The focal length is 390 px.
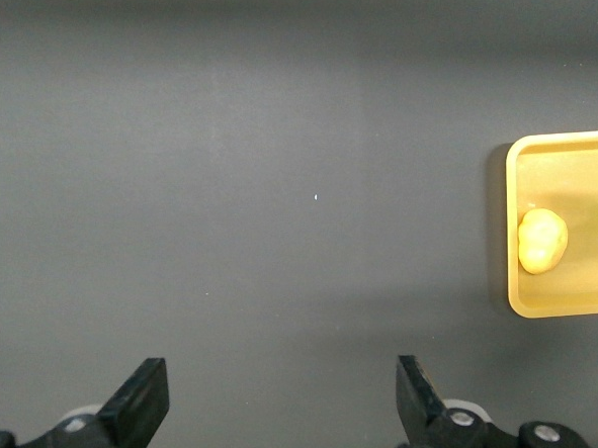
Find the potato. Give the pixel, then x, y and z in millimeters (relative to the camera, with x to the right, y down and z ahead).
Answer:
(543,241), at (336, 24, 527)

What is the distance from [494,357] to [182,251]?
507 millimetres

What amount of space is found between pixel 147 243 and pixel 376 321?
36.6 cm

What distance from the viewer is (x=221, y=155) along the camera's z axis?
57.9cm

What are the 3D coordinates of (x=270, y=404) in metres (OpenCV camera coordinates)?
(-0.044, 0.282, 0.606)

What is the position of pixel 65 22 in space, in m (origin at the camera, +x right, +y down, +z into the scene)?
(-0.332, -0.286, 0.568)

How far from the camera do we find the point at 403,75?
56.7 centimetres

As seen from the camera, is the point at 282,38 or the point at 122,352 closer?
the point at 282,38

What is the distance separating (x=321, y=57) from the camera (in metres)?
0.567

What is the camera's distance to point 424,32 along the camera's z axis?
0.562 m

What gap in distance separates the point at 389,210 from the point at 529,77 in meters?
0.281

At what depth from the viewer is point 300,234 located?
1.921 feet

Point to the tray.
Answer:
(516, 289)

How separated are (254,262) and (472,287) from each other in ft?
1.091

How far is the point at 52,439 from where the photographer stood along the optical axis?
0.100 m

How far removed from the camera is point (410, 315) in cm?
59.2

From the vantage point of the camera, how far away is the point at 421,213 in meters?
0.580
